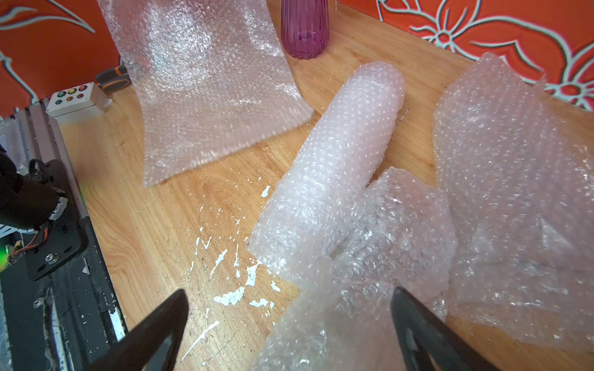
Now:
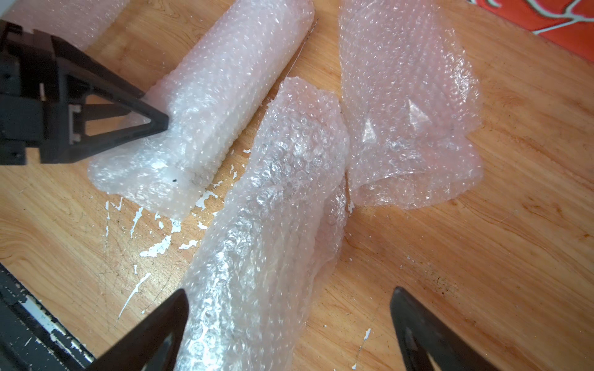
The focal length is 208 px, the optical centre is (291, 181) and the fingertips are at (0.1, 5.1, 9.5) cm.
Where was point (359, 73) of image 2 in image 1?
[468, 174]
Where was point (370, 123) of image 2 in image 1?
[484, 230]
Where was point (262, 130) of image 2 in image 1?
[363, 214]
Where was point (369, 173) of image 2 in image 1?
[487, 291]
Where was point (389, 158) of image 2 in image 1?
[519, 282]
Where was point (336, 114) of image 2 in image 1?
[446, 214]
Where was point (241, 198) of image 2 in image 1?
[344, 283]
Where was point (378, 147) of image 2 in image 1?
[501, 264]
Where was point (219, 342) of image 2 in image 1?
out of view
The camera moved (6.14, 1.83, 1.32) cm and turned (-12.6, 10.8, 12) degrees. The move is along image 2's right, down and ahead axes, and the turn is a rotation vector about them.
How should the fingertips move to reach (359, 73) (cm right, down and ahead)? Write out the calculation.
Same point in image 1: (468, 174)
Lens distortion: small
Corrected for the turn = (468, 174) rotated by (12.6, -10.8, -12) degrees = (406, 101)
Shift in x = 406 - 359 = 47 px
Pixels from centre = 406 - 291 = 115 px
Depth = (focal length * move right - pixels from centre * move ahead) / shift = (208 * 6.14 - 115 * 1.32) / 47 = (1277.12 - 151.8) / 47 = 1125.32 / 47 = 23.9 cm
Right of the camera ~ 7.9 cm
Down from the camera ~ -11.6 cm
Offset = (right, down, depth) - fingertips = (7.9, -11.6, 23.9) - (0.1, 5.1, 9.5) = (7.8, -16.7, 14.4) cm
If I closed now, would that point be between the fingertips? no
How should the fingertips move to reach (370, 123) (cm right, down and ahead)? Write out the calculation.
Same point in image 1: (484, 230)
Lens distortion: small
Corrected for the turn = (484, 230) rotated by (12.6, -10.8, -12) degrees = (421, 149)
Shift in x = 421 - 370 = 51 px
Pixels from centre = 421 - 291 = 130 px
Depth = (focal length * move right - pixels from centre * move ahead) / shift = (208 * 6.14 - 130 * 1.32) / 51 = (1277.12 - 171.6) / 51 = 1105.52 / 51 = 21.7 cm
Right of the camera ~ 8.3 cm
Down from the camera ~ -5.7 cm
Offset = (right, down, depth) - fingertips = (8.3, -5.7, 21.7) - (0.1, 5.1, 9.5) = (8.2, -10.8, 12.2) cm
If I closed now, would that point be between the fingertips? no
